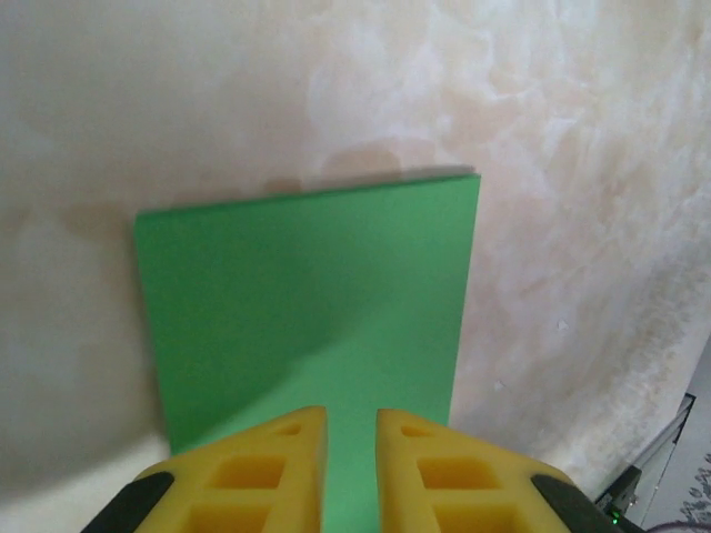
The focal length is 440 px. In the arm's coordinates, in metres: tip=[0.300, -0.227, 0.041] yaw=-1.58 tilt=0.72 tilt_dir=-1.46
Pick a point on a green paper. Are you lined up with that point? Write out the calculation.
Green paper: at (322, 299)
Going straight down, the gripper lands at: (292, 380)
Gap right in the picture ≈ 0.009 m
Gap up in the picture ≈ 0.020 m
Picture right, in the arm's axes = (cos(yaw), sin(yaw)) = (cos(-1.58), sin(-1.58)) = (-0.009, -1.000)
Picture up, in the arm's axes = (-sin(yaw), cos(yaw)) = (1.000, -0.009)
Move = gap right × picture right + gap up × picture up = 0.009 × (-0.009, -1.000) + 0.020 × (1.000, -0.009) = (0.020, -0.009) m
New position = tip + move = (0.300, -0.227) + (0.020, -0.009) = (0.320, -0.236) m
Length of the move = √(0.020² + (-0.009)²) = 0.022 m
Lined up (within 0.02 m)? 0.022 ≥ 0.02, so no
